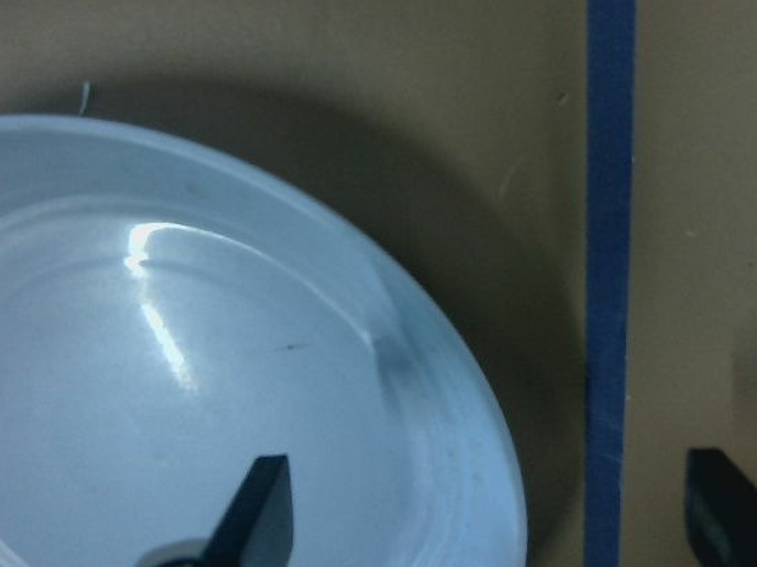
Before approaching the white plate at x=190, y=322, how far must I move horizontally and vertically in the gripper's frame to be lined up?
7.4 centimetres to the left; 3.5 centimetres up
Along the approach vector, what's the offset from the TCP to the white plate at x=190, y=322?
0.6 centimetres
